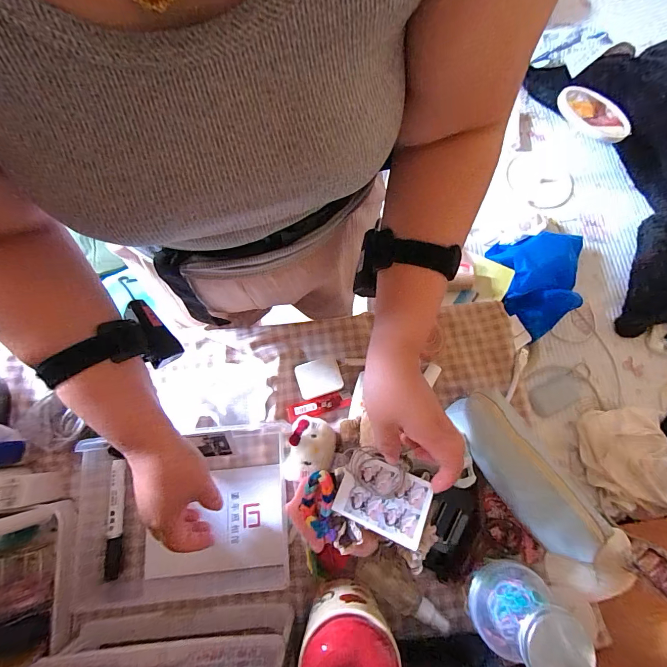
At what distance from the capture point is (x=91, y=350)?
293 mm

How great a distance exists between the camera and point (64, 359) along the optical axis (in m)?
0.28

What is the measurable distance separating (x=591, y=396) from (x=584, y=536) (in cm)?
52.2

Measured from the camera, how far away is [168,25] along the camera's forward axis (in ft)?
0.49

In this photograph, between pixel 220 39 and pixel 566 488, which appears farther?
pixel 566 488

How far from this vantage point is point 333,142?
0.21m

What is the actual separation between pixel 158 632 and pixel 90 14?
0.54 m

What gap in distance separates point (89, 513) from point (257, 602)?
0.22 meters

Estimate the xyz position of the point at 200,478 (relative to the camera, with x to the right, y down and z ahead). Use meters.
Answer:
(-0.127, 0.138, 0.338)

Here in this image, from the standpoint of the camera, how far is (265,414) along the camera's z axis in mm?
457

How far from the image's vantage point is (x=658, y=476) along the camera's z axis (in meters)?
0.72

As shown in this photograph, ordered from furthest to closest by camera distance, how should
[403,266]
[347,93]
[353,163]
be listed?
1. [403,266]
2. [353,163]
3. [347,93]

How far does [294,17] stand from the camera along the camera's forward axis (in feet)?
0.51

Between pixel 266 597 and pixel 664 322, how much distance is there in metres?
1.03

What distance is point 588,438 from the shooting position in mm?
745

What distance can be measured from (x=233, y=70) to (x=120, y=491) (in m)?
0.45

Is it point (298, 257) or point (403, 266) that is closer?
point (403, 266)

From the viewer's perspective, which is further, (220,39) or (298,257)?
(298,257)

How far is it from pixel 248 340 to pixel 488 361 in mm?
332

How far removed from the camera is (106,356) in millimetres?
299

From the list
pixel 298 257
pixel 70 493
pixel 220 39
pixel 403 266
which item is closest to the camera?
pixel 220 39

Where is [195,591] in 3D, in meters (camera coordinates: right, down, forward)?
(-0.158, 0.296, 0.405)

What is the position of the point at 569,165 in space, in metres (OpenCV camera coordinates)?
(0.660, -0.468, 0.988)
